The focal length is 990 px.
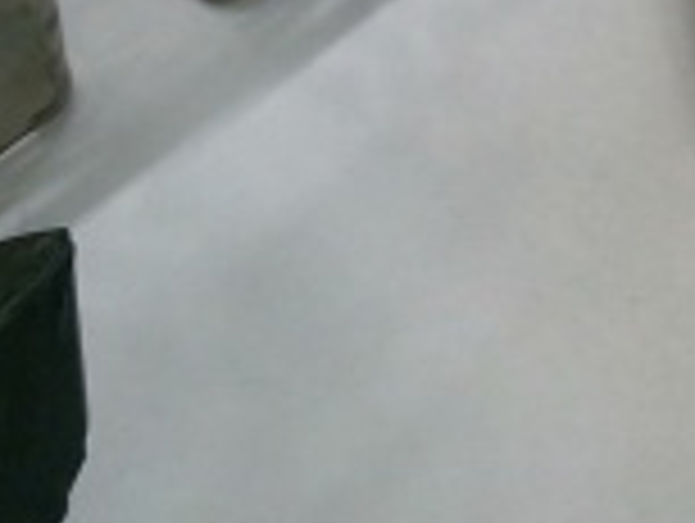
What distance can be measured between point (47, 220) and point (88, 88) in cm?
3.4

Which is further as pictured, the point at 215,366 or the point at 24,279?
the point at 215,366

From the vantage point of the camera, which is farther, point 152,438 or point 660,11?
point 660,11

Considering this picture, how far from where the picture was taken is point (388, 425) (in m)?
0.20

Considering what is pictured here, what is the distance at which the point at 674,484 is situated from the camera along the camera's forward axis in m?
0.21

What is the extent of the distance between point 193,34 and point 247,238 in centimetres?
5.5

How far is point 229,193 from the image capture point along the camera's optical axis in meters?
0.22

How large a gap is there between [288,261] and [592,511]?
82mm

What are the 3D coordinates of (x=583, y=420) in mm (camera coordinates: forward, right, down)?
(210, 50, 34)

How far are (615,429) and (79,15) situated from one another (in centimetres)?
15.4

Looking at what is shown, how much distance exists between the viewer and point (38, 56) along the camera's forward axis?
19.9cm

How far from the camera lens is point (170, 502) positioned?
0.636 feet

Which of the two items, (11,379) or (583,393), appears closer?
(11,379)

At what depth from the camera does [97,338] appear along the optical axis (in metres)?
0.20

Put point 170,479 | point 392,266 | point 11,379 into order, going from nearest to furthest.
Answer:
point 11,379
point 170,479
point 392,266

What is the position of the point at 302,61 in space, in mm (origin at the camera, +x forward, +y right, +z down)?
(236, -11, -48)

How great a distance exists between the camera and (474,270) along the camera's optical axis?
0.22 meters

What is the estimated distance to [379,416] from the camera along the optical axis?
20.5 cm

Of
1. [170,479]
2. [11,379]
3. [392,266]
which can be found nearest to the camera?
[11,379]

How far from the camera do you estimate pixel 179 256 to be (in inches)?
8.39

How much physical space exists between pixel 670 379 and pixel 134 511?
0.12 meters

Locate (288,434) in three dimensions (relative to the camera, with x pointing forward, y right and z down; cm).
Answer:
(20.2, -1.2, 3.5)

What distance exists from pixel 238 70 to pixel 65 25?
4.2cm
